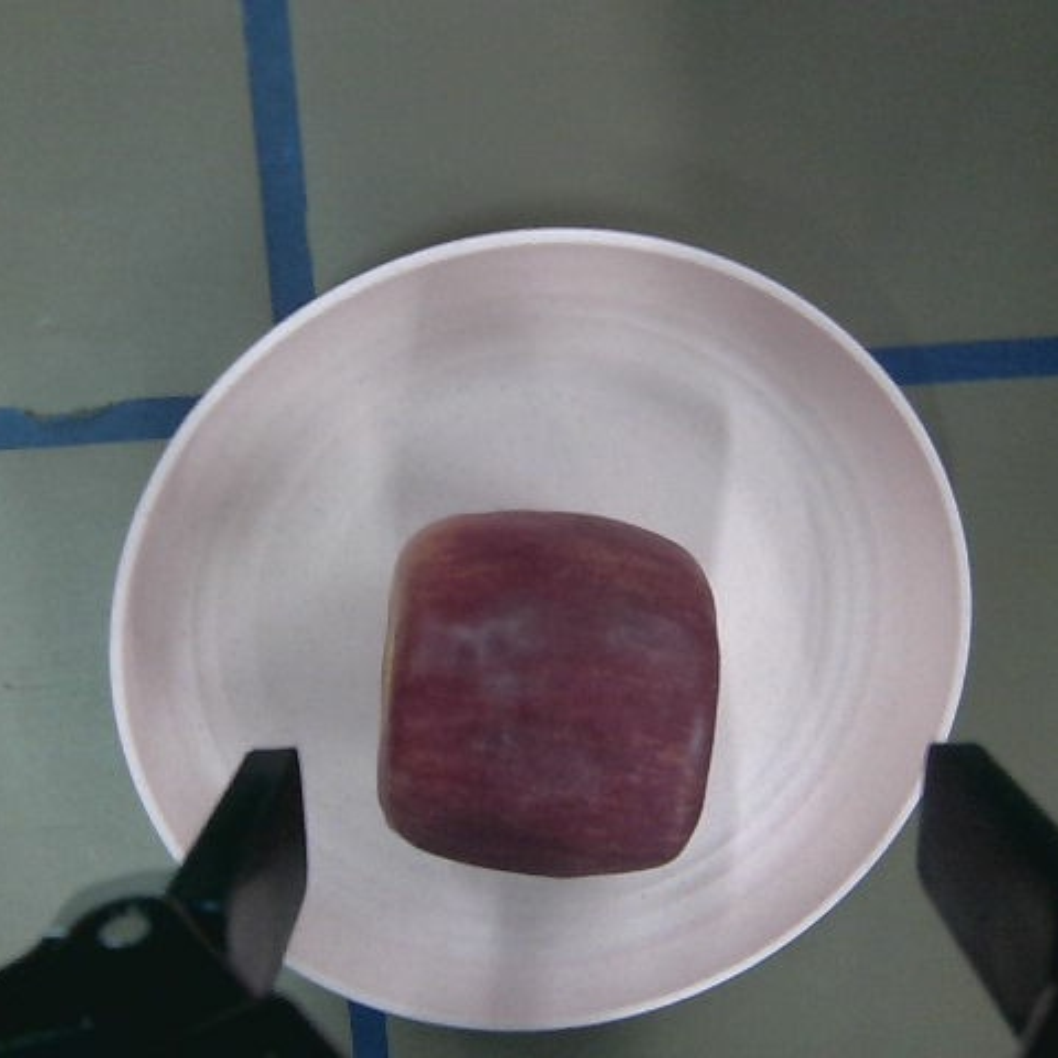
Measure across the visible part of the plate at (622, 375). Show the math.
True size ≈ 19.4 cm
Edges: (254, 347), (831, 903)
Size in the image = √((831 - 254)² + (903 - 347)²) = 801 px
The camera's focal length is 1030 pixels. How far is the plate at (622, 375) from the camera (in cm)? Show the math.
Distance = focal length · true size / size in the image = 1030 · 19.4 / 801 = 24.9 cm
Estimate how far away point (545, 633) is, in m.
0.182
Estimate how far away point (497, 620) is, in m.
0.183
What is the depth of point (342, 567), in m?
0.247
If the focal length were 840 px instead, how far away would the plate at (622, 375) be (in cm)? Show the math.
Distance = focal length · true size / size in the image = 840 · 19.4 / 801 = 20.3 cm
